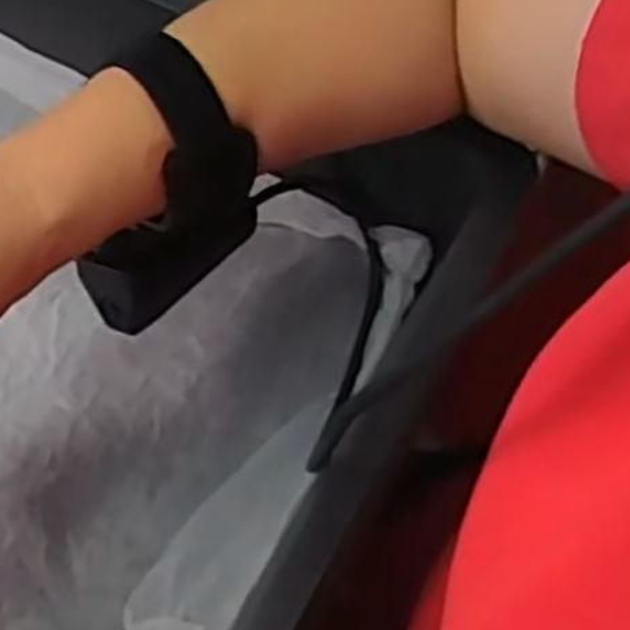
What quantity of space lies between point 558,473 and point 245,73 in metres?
0.166

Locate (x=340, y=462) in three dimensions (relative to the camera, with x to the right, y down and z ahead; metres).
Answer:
(0.008, 0.047, 0.340)

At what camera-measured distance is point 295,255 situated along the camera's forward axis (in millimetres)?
473

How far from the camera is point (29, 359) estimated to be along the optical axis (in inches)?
17.10

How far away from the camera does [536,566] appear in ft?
0.918

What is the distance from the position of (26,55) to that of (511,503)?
331 millimetres

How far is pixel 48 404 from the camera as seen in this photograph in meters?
0.425

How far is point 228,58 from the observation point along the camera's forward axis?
1.147 ft

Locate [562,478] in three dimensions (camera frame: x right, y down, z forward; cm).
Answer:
(6.3, 4.1, 27.6)

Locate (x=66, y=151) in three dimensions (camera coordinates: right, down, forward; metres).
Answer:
(-0.078, -0.051, 0.318)

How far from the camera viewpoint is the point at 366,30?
350mm

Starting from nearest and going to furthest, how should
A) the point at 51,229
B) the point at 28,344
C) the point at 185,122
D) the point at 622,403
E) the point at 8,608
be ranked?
the point at 622,403, the point at 51,229, the point at 185,122, the point at 8,608, the point at 28,344

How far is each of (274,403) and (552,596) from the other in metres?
0.181

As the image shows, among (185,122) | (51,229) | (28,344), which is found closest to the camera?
(51,229)

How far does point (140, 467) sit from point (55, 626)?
0.068 meters

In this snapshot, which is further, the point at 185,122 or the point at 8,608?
the point at 8,608

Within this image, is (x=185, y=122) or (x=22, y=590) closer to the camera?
(x=185, y=122)

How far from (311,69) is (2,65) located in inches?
8.46

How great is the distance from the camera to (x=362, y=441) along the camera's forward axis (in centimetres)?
34.3

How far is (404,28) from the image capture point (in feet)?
1.158

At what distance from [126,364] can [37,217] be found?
0.141m

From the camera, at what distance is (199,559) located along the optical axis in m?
0.397

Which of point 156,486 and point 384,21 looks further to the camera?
point 156,486
